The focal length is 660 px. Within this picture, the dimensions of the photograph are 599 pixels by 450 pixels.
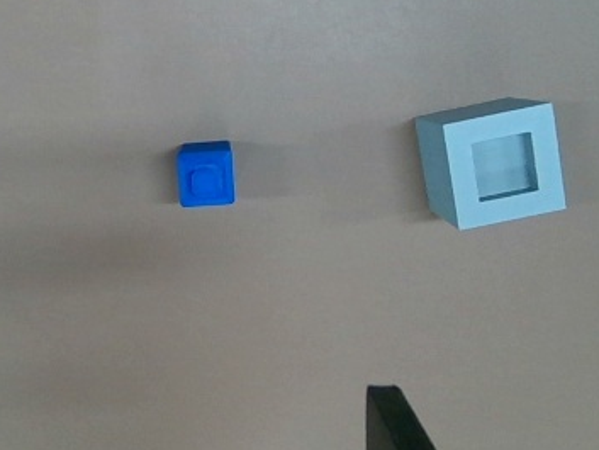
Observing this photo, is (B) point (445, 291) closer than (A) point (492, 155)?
No

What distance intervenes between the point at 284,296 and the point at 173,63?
0.807 ft

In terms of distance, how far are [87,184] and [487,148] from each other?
0.357 meters

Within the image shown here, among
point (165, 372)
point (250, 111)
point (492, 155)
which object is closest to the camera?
point (492, 155)

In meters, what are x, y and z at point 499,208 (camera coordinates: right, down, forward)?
(0.163, -0.015, 0.563)

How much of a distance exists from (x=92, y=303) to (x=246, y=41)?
0.952 feet

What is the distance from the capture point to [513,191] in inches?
22.53

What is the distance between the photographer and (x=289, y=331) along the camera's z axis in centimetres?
65.6

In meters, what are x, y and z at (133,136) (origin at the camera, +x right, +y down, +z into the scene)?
(-0.155, -0.082, 0.592)

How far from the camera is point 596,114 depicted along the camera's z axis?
2.098 ft

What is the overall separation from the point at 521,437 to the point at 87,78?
21.94 inches

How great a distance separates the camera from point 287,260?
2.095 ft

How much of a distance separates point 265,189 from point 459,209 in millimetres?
174

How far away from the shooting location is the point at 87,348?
2.084 feet

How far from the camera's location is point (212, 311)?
0.642 metres

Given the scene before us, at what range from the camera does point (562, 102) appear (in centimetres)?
63.3

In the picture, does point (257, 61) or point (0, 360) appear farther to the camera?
point (0, 360)

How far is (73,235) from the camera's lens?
60.7 cm

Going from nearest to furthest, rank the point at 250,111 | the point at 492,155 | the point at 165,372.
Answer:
1. the point at 492,155
2. the point at 250,111
3. the point at 165,372

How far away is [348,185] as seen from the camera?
62.8 cm

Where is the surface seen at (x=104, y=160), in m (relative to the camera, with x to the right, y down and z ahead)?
(-0.183, -0.060, 0.594)

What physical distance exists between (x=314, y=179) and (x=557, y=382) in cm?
32.2

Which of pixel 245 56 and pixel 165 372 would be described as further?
pixel 165 372
